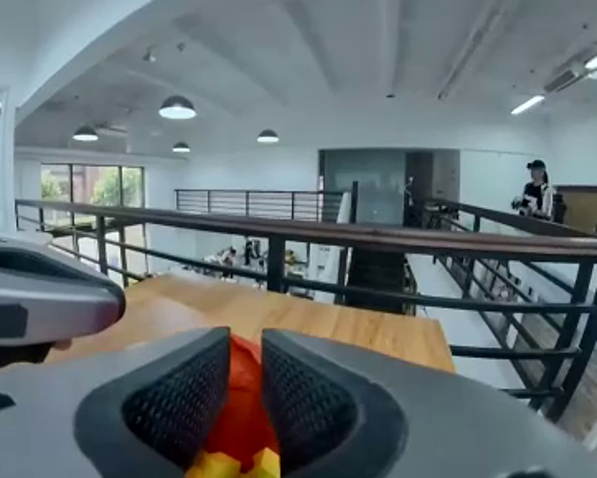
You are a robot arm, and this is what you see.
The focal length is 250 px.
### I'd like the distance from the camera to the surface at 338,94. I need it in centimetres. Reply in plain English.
From the lens, the surface at 338,94 is about 591.0 centimetres away.

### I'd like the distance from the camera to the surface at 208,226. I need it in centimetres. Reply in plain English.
From the lens, the surface at 208,226 is about 105.0 centimetres away.

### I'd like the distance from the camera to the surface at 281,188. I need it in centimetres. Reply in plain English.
From the lens, the surface at 281,188 is about 706.0 centimetres away.

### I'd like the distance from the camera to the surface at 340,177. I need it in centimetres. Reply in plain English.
From the lens, the surface at 340,177 is about 702.4 centimetres away.

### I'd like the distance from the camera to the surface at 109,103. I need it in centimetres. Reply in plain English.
From the lens, the surface at 109,103 is about 444.5 centimetres away.

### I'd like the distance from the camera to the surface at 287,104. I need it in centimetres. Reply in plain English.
From the lens, the surface at 287,104 is about 626.8 centimetres away.

